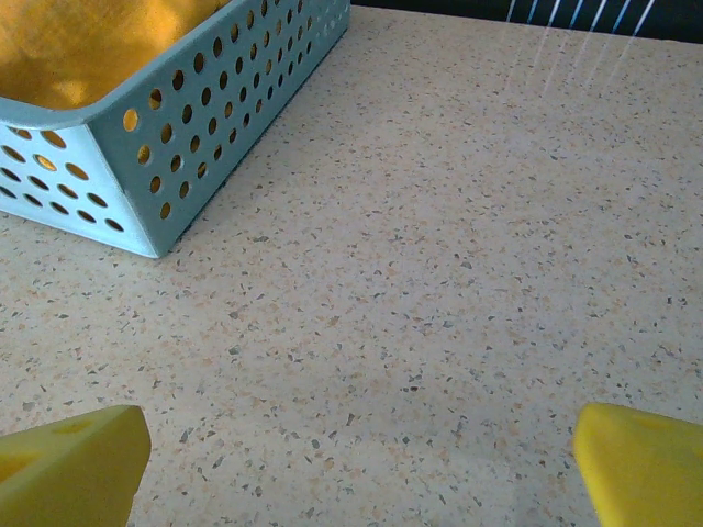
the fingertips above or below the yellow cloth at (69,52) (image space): Below.
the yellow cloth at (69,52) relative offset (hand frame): 11.0 cm left, then 7.4 cm up, then 11.3 cm forward.
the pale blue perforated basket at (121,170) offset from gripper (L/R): 8.5 cm left.
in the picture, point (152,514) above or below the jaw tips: Below.
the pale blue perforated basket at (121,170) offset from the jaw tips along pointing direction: 8.4 cm.
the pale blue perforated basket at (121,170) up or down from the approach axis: Up.
